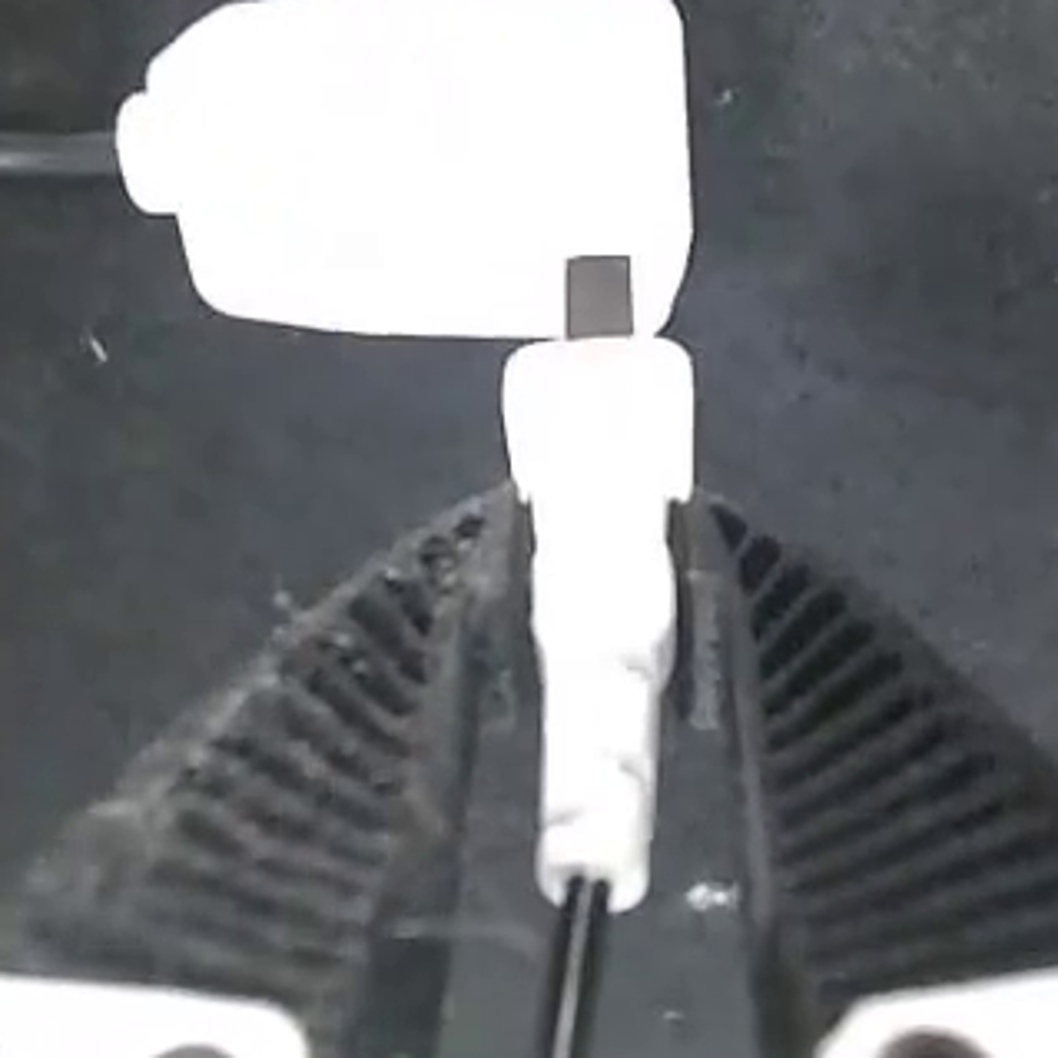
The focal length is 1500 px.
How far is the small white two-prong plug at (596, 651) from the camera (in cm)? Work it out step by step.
Actual size ≈ 4.2 cm
Opposite edges: (596, 343), (596, 880)
Size in pixels = 880 - 343 = 537 px
Depth = focal length · actual size / size in pixels = 1500 · 4.2 / 537 = 11.7 cm
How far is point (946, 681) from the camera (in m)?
0.10
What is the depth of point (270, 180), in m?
0.14
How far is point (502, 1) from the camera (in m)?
0.14
